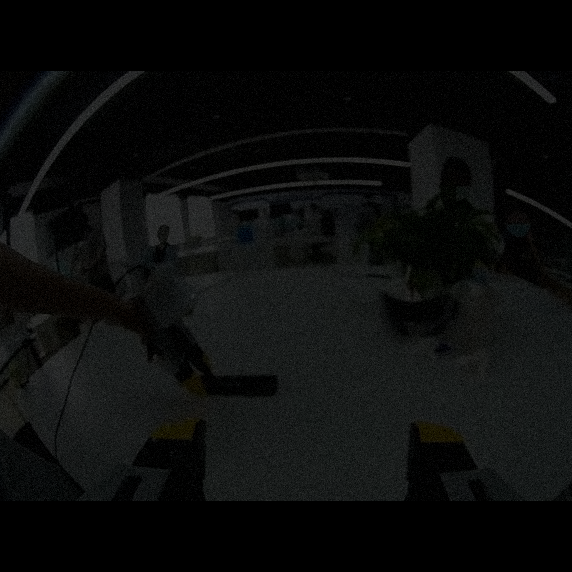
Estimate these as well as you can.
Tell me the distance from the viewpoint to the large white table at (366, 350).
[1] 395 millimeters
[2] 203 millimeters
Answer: [1]
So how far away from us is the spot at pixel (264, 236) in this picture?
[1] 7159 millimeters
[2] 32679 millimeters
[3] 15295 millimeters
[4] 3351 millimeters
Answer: [4]
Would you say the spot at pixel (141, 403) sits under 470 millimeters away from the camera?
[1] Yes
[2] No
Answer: [1]
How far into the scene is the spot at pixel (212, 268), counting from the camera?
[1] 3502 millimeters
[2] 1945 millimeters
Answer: [1]
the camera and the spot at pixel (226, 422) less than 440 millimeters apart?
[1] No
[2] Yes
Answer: [2]
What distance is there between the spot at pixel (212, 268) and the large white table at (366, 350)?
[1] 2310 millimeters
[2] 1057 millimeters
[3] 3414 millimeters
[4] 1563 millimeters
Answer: [3]
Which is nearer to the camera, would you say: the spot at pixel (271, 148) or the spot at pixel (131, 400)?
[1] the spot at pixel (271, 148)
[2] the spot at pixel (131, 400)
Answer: [2]
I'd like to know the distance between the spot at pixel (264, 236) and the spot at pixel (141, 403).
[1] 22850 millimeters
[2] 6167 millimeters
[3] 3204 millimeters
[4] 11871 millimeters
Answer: [3]
